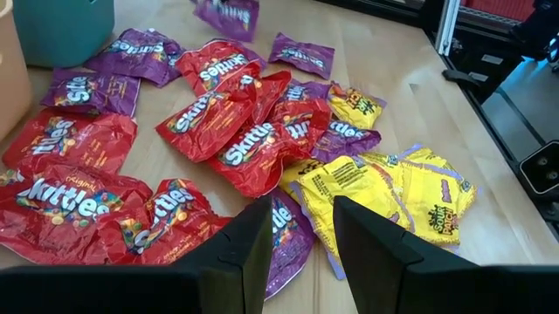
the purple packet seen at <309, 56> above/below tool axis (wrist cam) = up by 57 millimeters
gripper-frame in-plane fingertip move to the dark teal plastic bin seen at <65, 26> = left by 198 millimeters, then up by 81 millimeters
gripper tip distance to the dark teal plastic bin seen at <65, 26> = 273 millimeters
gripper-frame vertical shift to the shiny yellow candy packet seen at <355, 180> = down by 30 millimeters
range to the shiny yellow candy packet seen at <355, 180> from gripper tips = 110 millimeters
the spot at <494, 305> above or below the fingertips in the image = below
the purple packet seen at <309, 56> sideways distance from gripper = right by 26 millimeters
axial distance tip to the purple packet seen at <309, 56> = 308 millimeters
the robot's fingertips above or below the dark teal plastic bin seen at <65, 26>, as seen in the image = below
